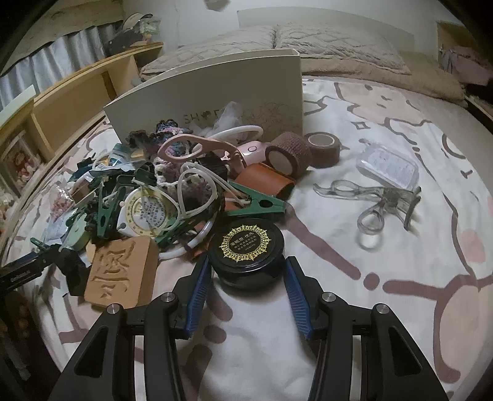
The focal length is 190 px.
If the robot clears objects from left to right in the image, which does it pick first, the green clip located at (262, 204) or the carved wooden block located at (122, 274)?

the carved wooden block

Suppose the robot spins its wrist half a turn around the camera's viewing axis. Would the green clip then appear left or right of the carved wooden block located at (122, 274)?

left

